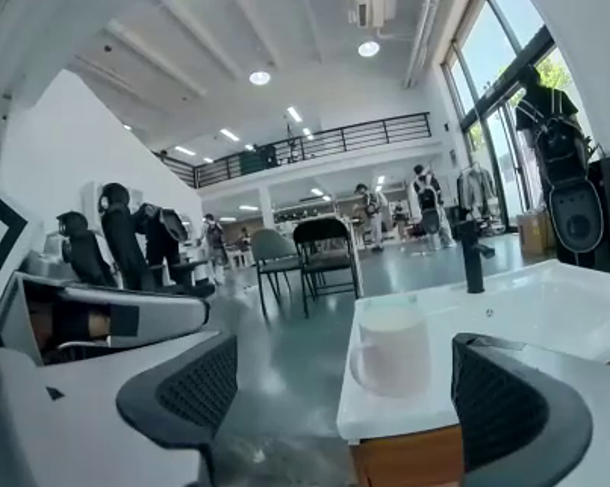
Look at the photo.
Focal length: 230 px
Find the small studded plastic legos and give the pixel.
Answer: I don't see any small studded plastic legos in this image.
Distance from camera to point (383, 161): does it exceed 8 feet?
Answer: Yep.
